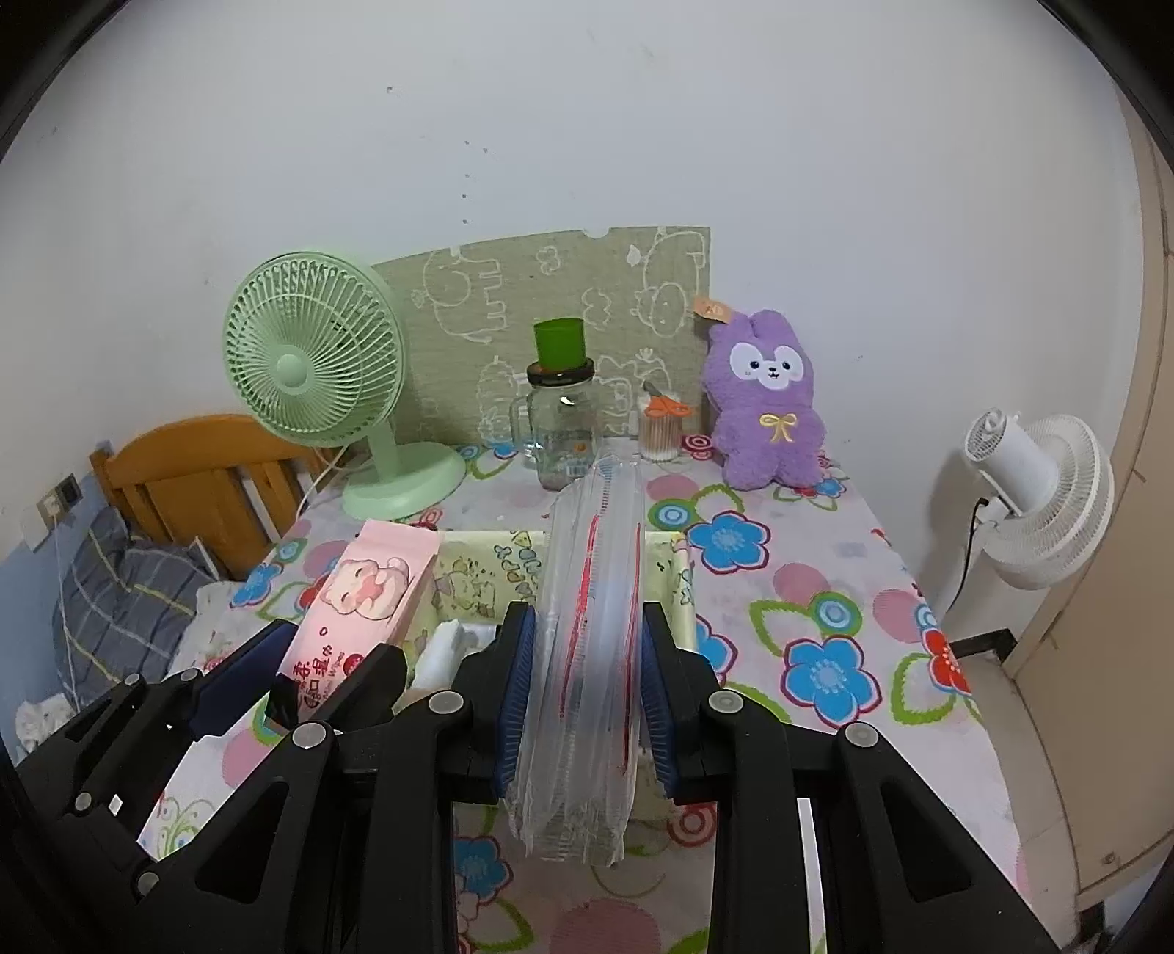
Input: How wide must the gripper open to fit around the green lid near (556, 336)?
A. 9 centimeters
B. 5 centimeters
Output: B. 5 centimeters
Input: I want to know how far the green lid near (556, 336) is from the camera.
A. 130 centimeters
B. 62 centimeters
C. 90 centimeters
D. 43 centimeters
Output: D. 43 centimeters
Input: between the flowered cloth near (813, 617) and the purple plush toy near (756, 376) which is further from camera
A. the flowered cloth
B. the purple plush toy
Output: B. the purple plush toy
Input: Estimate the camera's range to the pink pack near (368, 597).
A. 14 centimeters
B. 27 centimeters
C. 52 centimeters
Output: A. 14 centimeters
